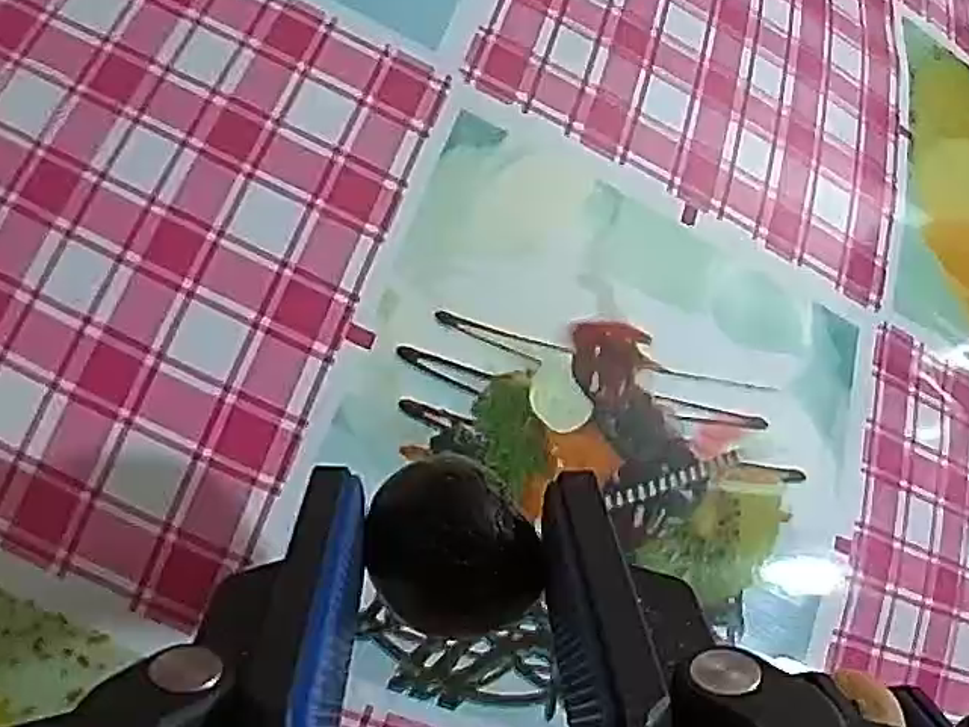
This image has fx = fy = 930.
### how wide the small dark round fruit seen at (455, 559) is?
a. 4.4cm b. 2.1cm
b.

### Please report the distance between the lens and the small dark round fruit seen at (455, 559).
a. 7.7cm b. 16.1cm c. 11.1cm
c.

